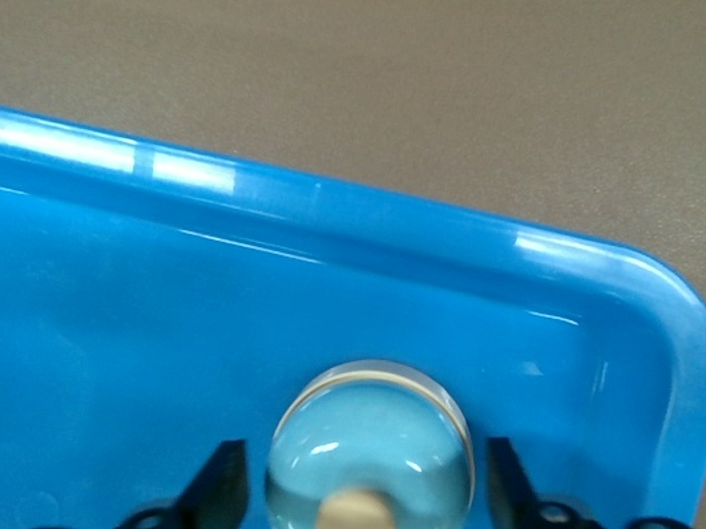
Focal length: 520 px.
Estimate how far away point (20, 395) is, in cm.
17.6
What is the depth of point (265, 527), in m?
0.17
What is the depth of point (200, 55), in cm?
17.0
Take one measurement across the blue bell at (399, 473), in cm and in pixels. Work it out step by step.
Physical size: about 5.8 cm
Endpoints: (267, 473), (473, 473)
Apparent size = 473 - 267 = 206 px
